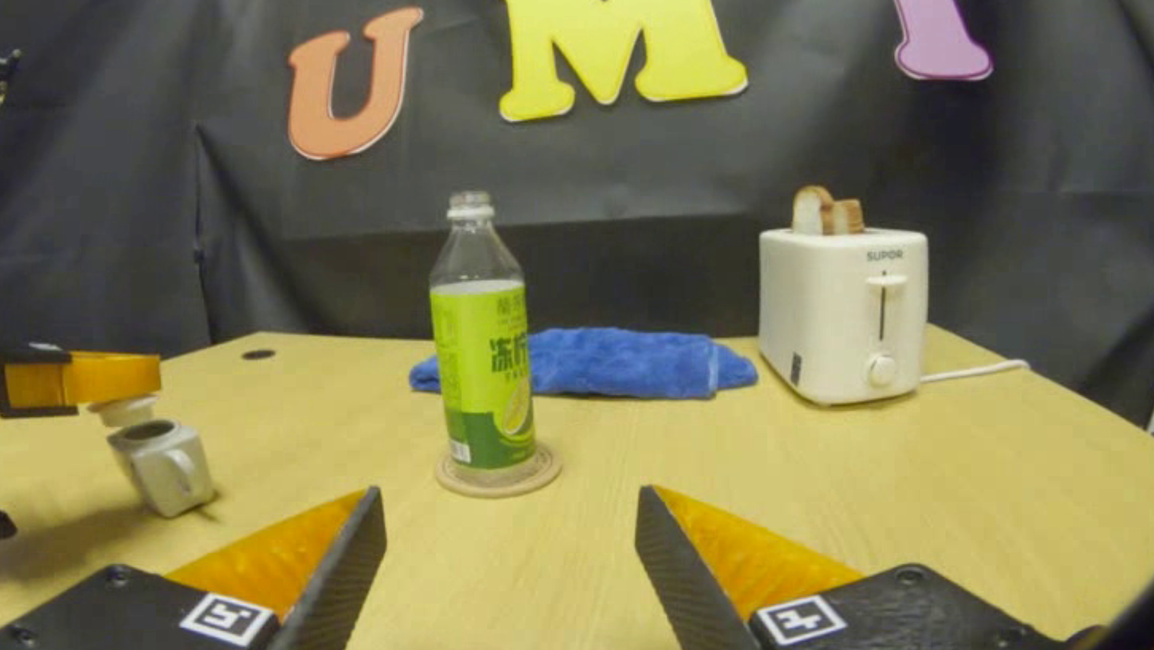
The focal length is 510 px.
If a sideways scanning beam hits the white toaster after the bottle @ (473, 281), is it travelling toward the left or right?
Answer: Right
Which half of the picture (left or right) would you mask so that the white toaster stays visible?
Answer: Left
